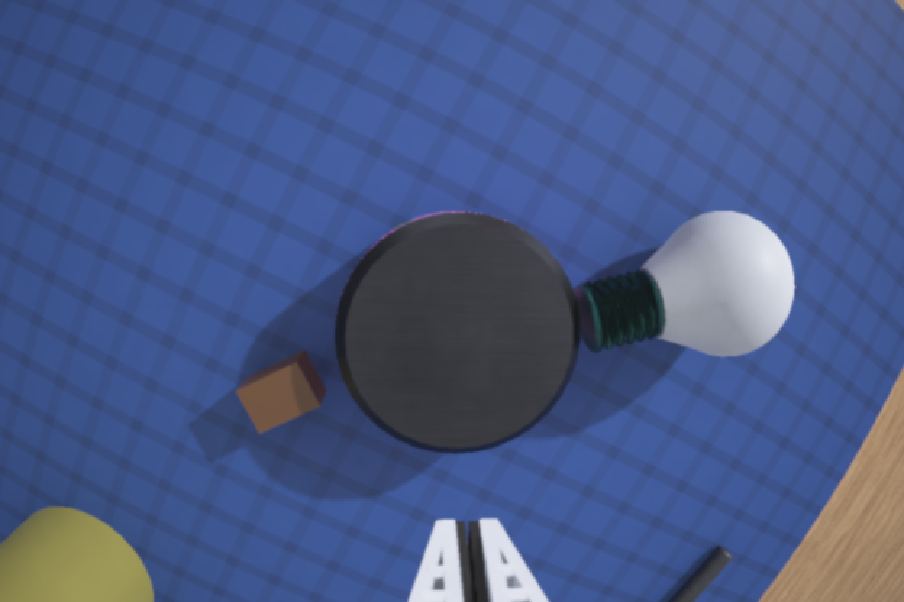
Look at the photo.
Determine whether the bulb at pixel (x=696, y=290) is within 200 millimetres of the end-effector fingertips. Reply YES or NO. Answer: YES
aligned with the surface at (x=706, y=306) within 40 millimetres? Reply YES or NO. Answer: NO
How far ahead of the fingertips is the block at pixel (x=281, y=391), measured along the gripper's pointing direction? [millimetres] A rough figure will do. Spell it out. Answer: ninety-two millimetres
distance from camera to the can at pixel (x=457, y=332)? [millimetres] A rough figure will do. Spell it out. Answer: one hundred ninety-five millimetres
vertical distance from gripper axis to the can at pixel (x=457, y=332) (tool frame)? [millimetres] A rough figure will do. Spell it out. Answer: up: sixteen millimetres
